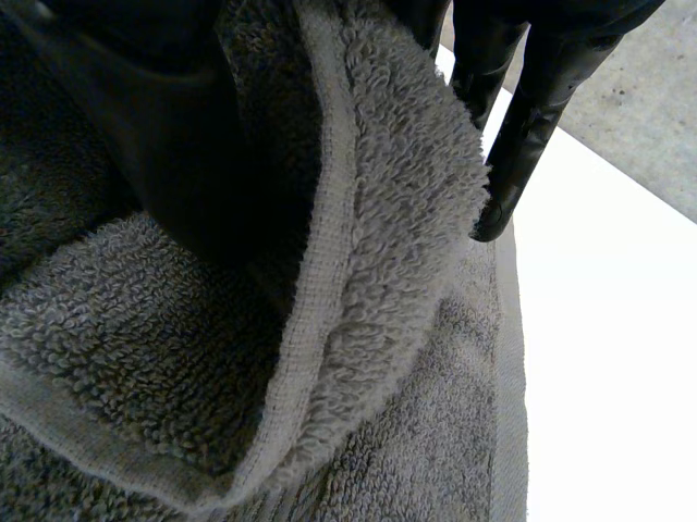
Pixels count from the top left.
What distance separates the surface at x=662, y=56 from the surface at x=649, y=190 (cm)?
16.9
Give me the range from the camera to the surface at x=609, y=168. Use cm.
57.3
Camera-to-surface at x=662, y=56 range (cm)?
52.9
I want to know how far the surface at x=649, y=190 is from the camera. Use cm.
58.0
